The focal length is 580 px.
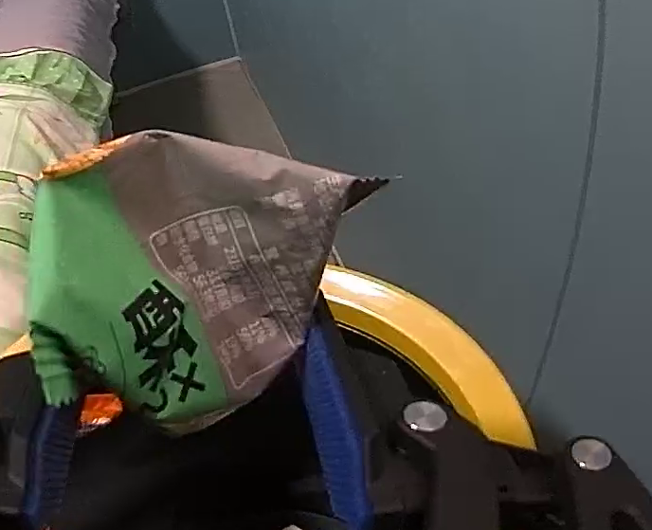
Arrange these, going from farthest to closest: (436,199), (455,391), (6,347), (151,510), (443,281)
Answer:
(443,281) > (436,199) > (151,510) > (6,347) > (455,391)

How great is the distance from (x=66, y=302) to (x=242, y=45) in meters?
1.596

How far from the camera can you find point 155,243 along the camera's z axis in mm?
96

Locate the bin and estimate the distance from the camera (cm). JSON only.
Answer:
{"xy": [443, 338], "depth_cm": 26.4}

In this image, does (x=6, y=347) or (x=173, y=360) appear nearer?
(x=173, y=360)

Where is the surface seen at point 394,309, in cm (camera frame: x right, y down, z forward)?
(3.3, 2.2, 28.0)

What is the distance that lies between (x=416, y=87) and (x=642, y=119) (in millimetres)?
263

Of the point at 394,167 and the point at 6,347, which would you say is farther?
the point at 394,167

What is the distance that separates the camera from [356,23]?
0.537m

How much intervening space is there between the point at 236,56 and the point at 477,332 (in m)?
1.440

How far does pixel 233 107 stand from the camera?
4.905 feet

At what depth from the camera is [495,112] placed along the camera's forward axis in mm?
341

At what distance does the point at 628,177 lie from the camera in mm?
236

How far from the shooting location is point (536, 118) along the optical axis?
29.6 centimetres

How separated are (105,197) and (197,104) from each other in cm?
153.6

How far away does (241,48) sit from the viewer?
1.565 metres

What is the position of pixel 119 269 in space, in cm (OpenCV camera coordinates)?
(-3.4, 0.1, 9.3)

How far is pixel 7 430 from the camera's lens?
0.076 m
